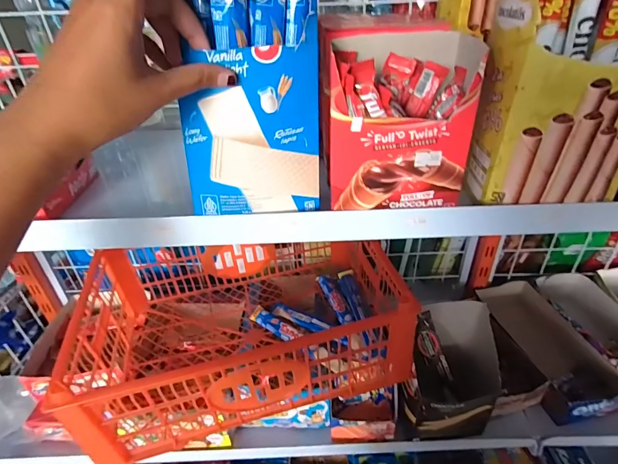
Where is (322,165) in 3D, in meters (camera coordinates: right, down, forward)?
(0.012, -0.057, 0.317)

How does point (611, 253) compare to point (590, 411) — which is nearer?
point (590, 411)

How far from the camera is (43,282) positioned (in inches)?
28.90

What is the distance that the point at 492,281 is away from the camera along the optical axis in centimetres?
75.6

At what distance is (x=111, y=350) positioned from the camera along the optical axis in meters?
0.520

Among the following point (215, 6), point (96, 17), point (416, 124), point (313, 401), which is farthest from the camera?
point (313, 401)

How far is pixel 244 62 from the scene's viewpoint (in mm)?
257

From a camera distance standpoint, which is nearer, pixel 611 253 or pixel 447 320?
pixel 447 320

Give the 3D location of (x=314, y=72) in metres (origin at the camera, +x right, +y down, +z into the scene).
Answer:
(0.004, -0.119, 0.277)

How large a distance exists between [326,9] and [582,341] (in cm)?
70.8

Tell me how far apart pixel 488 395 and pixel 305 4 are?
1.707 ft

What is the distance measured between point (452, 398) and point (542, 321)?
295 millimetres

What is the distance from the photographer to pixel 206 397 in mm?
433

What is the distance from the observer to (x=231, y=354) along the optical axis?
0.561m

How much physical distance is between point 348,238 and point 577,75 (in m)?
0.220

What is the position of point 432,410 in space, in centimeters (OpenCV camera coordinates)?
(16.7, 24.0, 49.5)

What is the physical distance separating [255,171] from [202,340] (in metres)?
0.390

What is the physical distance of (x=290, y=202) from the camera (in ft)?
1.069

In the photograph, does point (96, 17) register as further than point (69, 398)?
No

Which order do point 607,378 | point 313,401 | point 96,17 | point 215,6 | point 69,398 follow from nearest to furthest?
point 96,17, point 215,6, point 69,398, point 313,401, point 607,378

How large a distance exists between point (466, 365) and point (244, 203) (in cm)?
42.8

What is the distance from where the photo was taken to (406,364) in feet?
1.619

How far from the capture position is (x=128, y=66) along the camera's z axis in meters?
0.204
